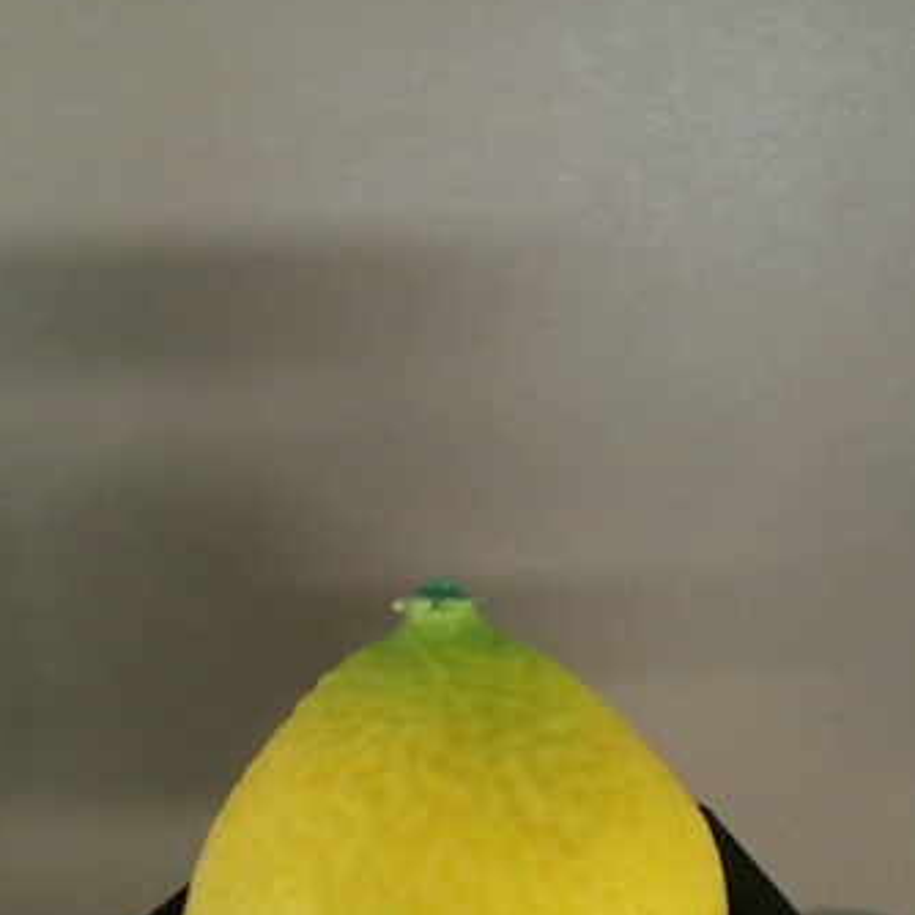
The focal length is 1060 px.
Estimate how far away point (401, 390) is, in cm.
25.7
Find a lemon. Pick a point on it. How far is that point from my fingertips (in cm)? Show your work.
Where the fingertips would meet: pixel (495, 834), depth ≈ 16.4 cm
Lemon: pixel (458, 883), depth ≈ 9.2 cm
Ahead = object depth - fingertip depth = 9.2 - 16.4 = -7.2 cm
Right of the fingertips ≈ 0.2 cm
Down from the fingertips ≈ -2.2 cm
Distance = √(ahead² + right² + down²) = √((-7.2)² + 0.2² + (-2.2)²) = 7.5 cm
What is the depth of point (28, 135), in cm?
23.7
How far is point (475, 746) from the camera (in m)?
0.102
